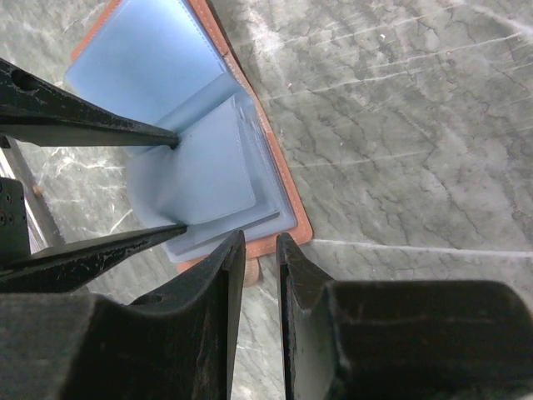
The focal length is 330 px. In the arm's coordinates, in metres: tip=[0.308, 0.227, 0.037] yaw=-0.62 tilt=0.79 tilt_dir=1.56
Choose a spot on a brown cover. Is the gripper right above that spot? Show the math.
Brown cover: at (258, 247)
Going straight down, the gripper lands at: (286, 222)
Error right in the picture ~ -0.020 m
Error up in the picture ~ -0.020 m
Picture right, in the arm's axes = (cos(yaw), sin(yaw)) = (cos(-0.62), sin(-0.62)) = (0.814, -0.581)
Picture up, in the arm's axes = (-sin(yaw), cos(yaw)) = (0.581, 0.814)
Move = error right * picture right + error up * picture up = -0.020 * (0.814, -0.581) + (-0.020) * (0.581, 0.814) = (-0.028, -0.005) m
New position = tip + move = (0.308, 0.227) + (-0.028, -0.005) = (0.280, 0.222) m
Length of the move = sqrt((-0.028)**2 + (-0.005)**2) = 0.028 m
Lined up (within 0.02 m)? 0.028 >= 0.02, so no
